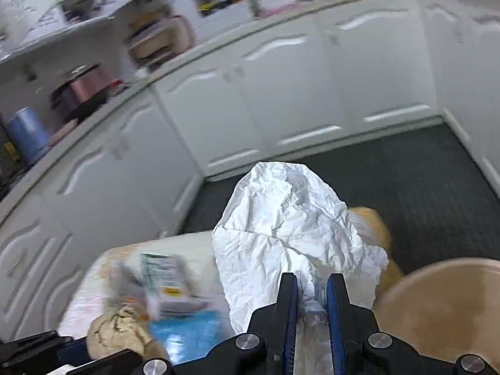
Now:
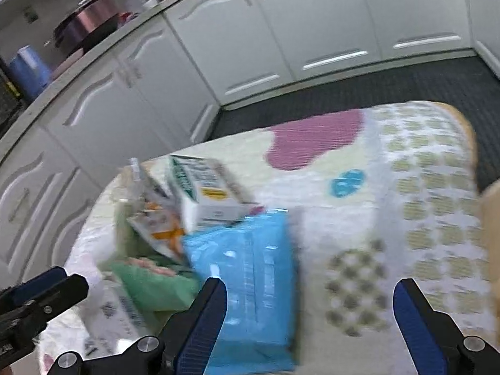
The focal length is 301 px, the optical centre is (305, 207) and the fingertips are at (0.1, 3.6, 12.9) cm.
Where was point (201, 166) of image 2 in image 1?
[165, 265]
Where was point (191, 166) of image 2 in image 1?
[157, 266]
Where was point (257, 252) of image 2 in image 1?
[199, 340]
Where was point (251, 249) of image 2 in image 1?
[195, 338]
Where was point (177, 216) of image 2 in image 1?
[144, 306]
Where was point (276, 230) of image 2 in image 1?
[214, 324]
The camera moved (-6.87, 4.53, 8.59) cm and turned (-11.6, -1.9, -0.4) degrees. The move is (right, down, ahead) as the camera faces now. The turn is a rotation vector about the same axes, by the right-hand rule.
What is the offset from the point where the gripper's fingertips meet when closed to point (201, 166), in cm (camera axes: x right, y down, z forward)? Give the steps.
In image 1: (165, 265)
Lens distortion: too large to triangulate
Depth by eye ≈ 31.4 cm
Right of the camera ≈ -11.4 cm
Down from the camera ≈ -4.5 cm
From the fingertips = (right, down, depth) - fingertips = (-11.4, -4.5, 31.4) - (0.1, 3.6, 12.9) = (-11.5, -8.1, 18.5) cm
Would closing now pinch that exact spot? no
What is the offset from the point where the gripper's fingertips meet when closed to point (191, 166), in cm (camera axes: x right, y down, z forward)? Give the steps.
In image 1: (157, 266)
Lens distortion: too large to triangulate
Depth by eye ≈ 30.5 cm
Right of the camera ≈ -12.3 cm
Down from the camera ≈ -4.4 cm
From the fingertips = (right, down, depth) - fingertips = (-12.3, -4.4, 30.5) - (0.1, 3.6, 12.9) = (-12.4, -8.0, 17.6) cm
Would closing now pinch that exact spot? no
